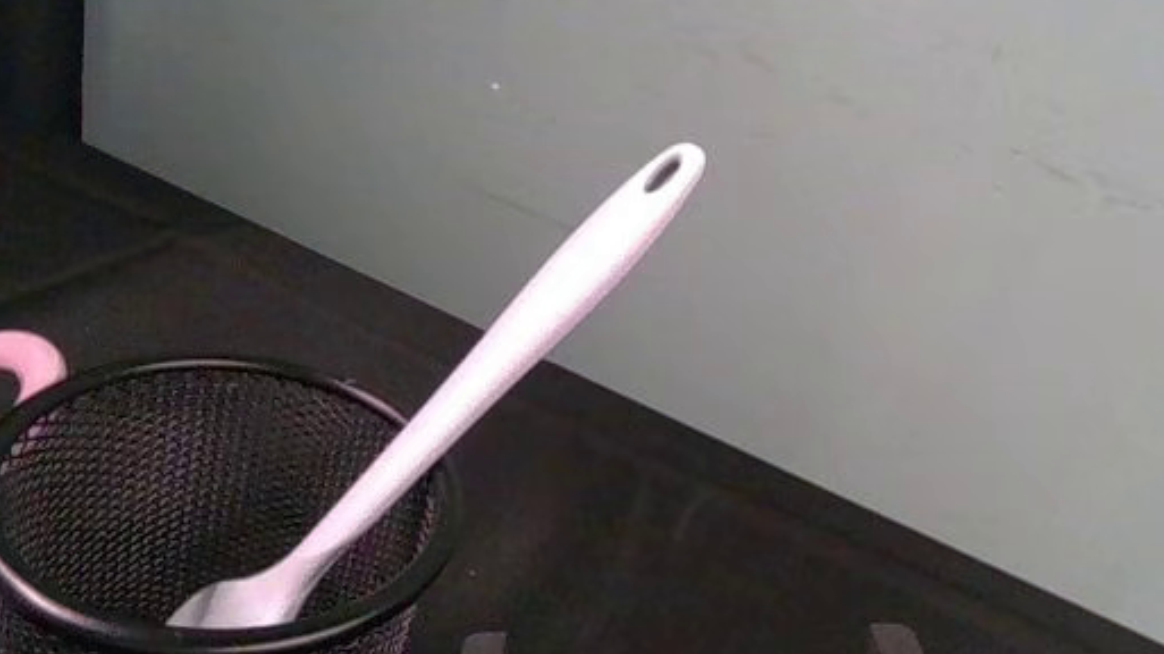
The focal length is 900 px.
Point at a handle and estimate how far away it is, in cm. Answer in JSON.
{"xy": [620, 230], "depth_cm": 18.4}
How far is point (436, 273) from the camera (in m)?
0.815
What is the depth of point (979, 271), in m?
0.670
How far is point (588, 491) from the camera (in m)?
0.374
